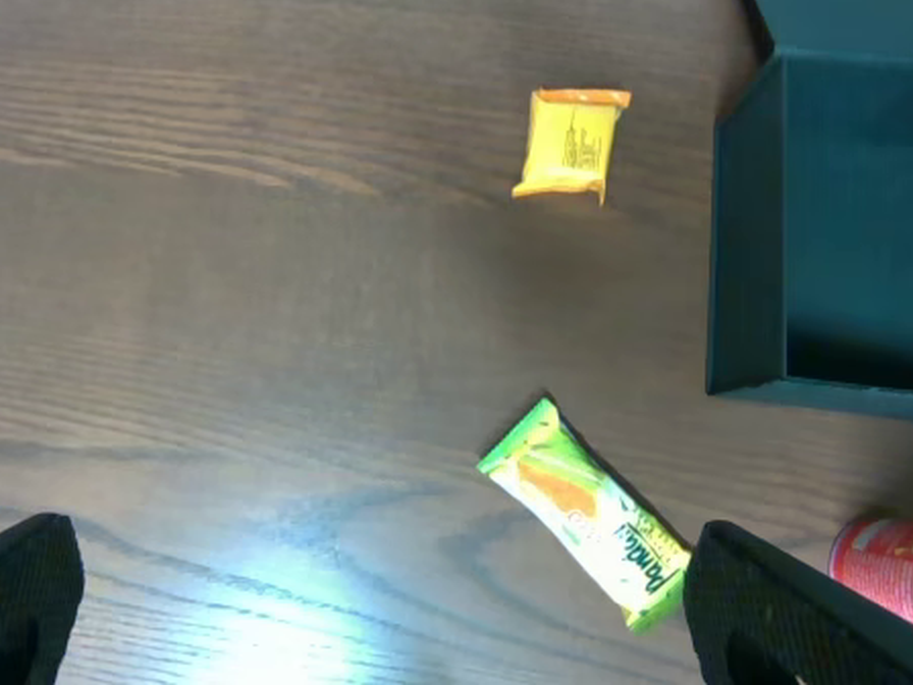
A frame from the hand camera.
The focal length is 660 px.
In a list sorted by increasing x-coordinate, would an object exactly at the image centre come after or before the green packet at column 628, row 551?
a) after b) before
b)
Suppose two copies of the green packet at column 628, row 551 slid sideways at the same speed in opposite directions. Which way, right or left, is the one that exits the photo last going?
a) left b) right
a)
